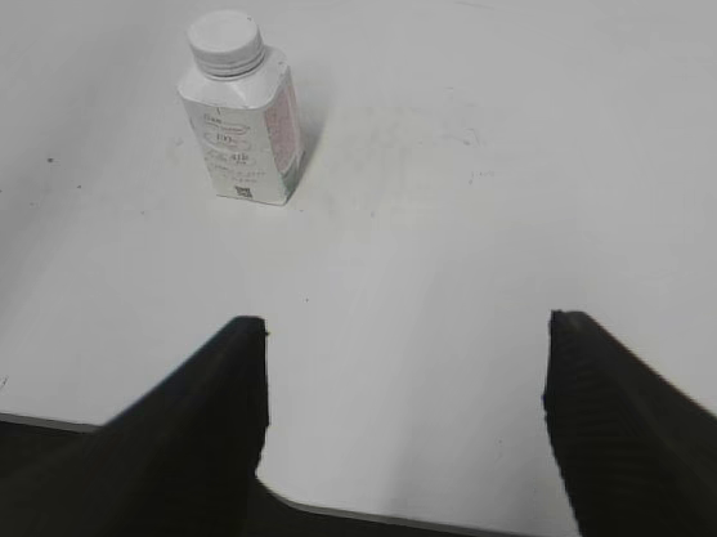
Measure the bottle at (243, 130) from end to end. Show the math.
Actual size ≈ 12.4 cm
Opposite edges: (221, 12), (256, 199)
Apparent size = √((256 - 221)² + (199 - 12)²) = 190 px
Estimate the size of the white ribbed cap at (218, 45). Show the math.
Actual size ≈ 3.8 cm
Opposite edges: (193, 54), (259, 32)
Apparent size = √((259 - 193)² + (54 - 32)²) = 70 px
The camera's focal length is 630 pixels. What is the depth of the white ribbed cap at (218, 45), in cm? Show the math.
Distance from the camera = focal length × actual size / apparent size = 630 × 3.8 / 70 = 34.2 cm
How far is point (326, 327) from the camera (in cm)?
38.0
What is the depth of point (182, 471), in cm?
7.9
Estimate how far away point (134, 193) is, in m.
0.444
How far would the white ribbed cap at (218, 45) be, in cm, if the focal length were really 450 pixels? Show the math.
Distance from the camera = focal length × actual size / apparent size = 450 × 3.8 / 70 = 24.4 cm
